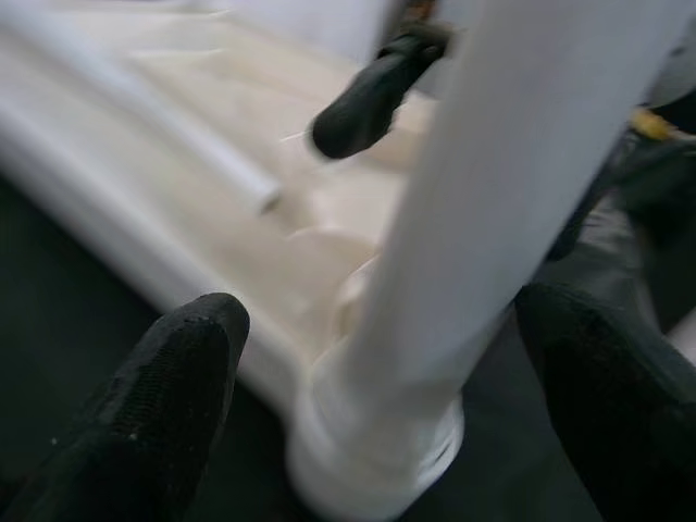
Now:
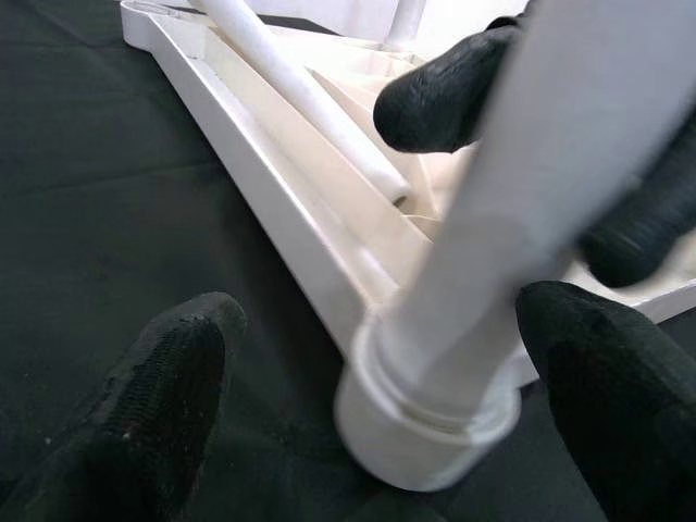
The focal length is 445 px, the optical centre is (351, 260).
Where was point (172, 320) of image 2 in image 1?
on the gripper
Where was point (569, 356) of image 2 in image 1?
on the gripper
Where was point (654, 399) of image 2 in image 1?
on the gripper
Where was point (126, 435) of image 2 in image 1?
on the gripper
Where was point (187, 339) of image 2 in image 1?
on the gripper
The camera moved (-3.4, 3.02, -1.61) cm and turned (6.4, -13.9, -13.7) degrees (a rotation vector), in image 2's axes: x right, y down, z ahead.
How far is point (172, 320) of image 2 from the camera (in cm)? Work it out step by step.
Match in image 1: it moves with the camera, so can't triangulate
Depth ~ 7.7 cm
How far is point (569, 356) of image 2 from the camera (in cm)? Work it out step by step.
Match in image 1: it moves with the camera, so can't triangulate
Depth ~ 7.5 cm
